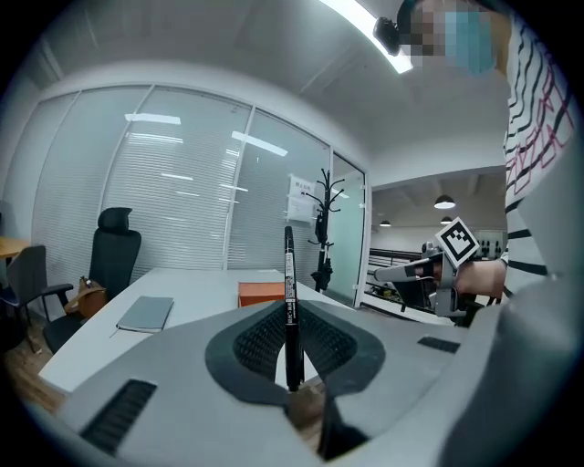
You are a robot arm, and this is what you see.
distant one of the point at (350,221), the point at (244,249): point at (350,221)
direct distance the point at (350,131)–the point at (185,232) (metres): 2.80
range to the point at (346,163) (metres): 2.05
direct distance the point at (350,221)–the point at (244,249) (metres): 1.75
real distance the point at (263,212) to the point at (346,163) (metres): 1.73
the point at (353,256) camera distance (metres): 2.21
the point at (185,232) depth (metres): 0.89
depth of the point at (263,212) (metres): 1.23
